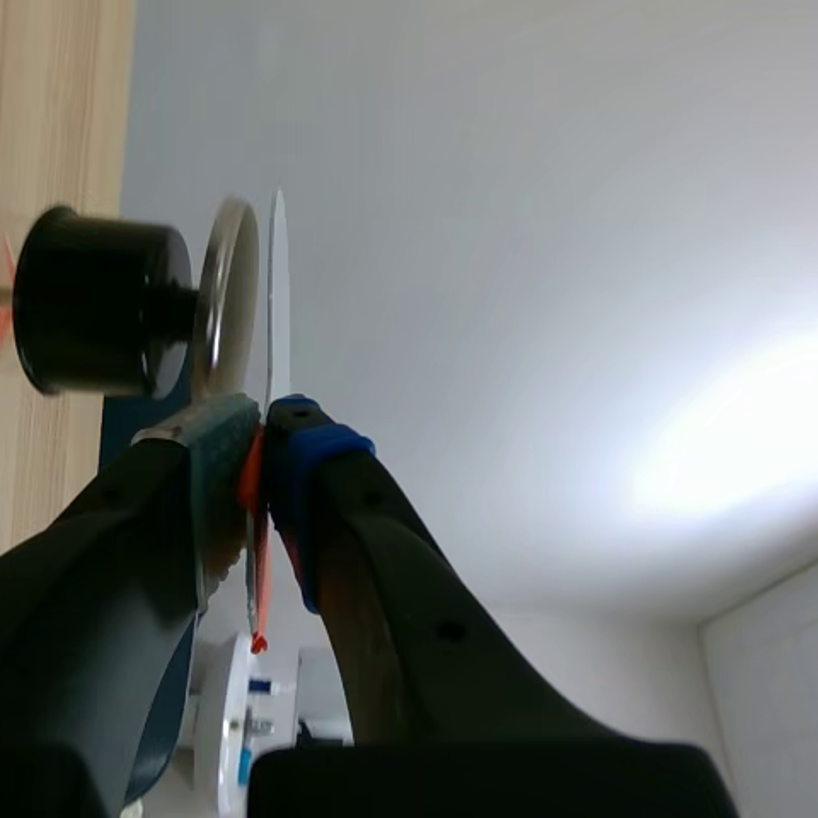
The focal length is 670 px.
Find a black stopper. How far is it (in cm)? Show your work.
Location: (104, 302)
Edge pixels: (87, 388), (120, 219)
Size in pixels = √((120 - 87)² + (388 - 219)²) = 172 px
Actual size ≈ 3.4 cm
Depth = focal length · actual size / size in pixels = 670 · 3.4 / 172 = 13.2 cm
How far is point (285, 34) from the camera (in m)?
0.86
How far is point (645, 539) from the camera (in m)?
2.00
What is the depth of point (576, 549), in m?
2.11
